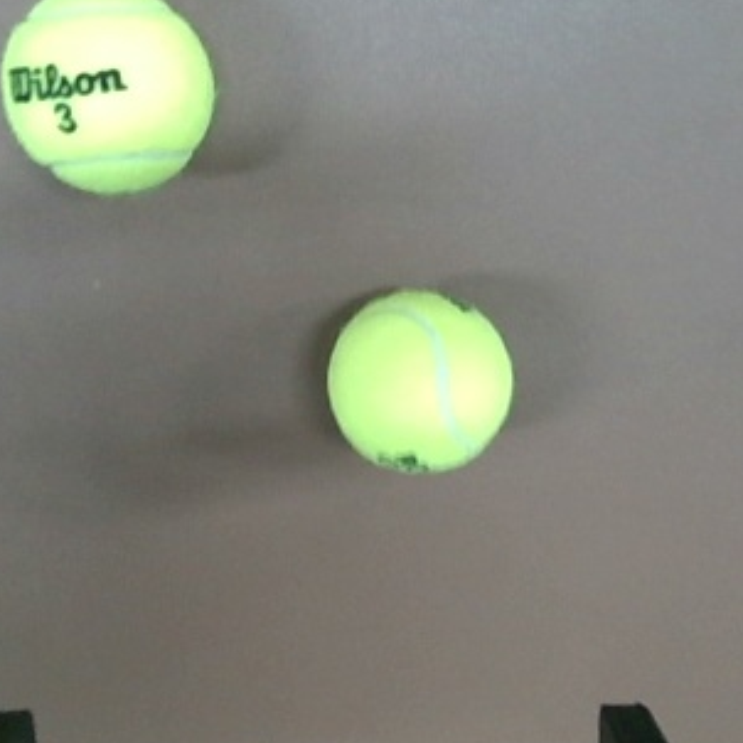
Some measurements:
In reality, the tennis ball located at (107, 75) is seven centimetres wide.
